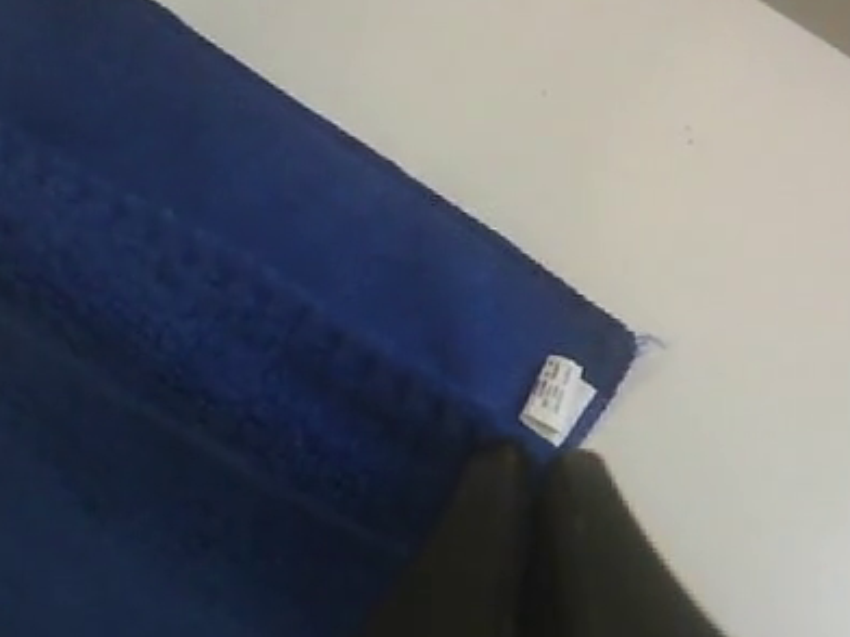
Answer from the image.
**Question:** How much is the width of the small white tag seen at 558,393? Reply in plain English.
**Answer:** The width across the small white tag seen at 558,393 works out to 1.9 cm.

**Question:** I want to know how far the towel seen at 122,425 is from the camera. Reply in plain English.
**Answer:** The scene depth at the towel seen at 122,425 is 31.4 cm.

